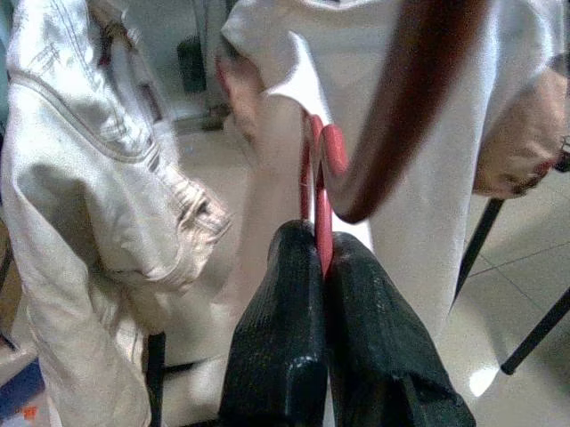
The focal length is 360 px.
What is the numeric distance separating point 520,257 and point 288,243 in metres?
1.09

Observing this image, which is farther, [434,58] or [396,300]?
[396,300]

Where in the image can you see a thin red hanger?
[316,177]

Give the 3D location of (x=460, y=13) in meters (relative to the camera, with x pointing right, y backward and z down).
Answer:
(0.018, -0.039, -0.021)

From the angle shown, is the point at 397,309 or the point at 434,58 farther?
the point at 397,309

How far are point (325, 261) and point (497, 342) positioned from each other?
943 millimetres

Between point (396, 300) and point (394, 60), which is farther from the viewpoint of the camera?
point (396, 300)

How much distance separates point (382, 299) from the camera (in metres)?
0.07

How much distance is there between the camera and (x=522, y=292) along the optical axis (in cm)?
91.1

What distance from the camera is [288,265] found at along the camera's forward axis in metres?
0.07

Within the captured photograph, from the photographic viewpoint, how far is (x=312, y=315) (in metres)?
0.06

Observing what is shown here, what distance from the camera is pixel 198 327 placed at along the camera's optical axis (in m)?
0.84

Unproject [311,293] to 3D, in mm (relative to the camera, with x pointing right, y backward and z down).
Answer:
(4, -65, 14)

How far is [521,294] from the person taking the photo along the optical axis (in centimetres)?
90.7

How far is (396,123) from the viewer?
0.06 metres

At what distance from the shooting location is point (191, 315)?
854mm

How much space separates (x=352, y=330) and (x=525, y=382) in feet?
3.14
